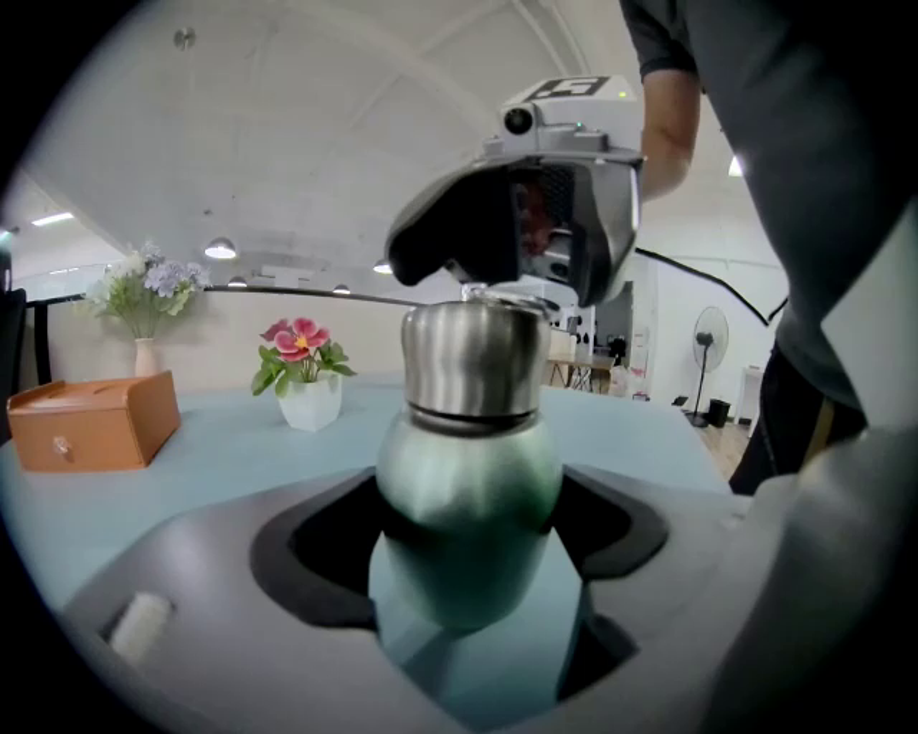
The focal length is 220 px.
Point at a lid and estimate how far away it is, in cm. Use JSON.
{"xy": [469, 359], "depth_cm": 7.1}
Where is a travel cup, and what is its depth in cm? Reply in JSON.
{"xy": [466, 493], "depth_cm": 7.0}
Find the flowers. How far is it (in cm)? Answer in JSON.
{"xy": [294, 340], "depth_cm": 22.6}
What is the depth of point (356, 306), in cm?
64.9
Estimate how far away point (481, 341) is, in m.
0.070
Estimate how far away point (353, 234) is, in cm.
383.1
